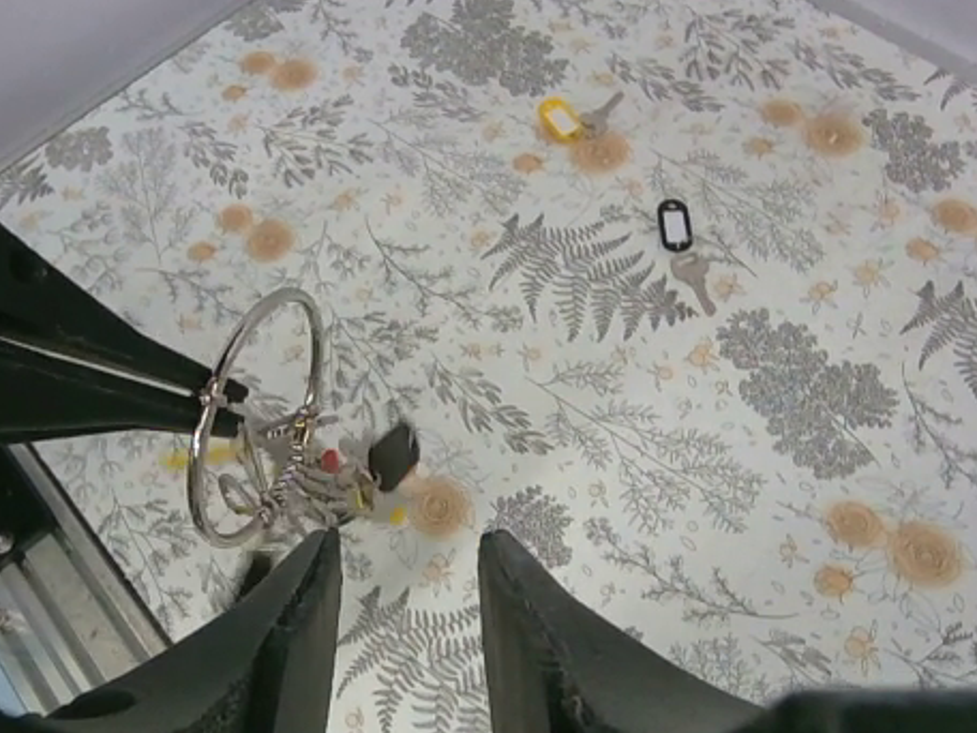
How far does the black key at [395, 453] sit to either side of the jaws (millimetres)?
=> Roughly 13 mm to the left for the black key at [395, 453].
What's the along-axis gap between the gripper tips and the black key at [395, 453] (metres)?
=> 0.263 m or so.
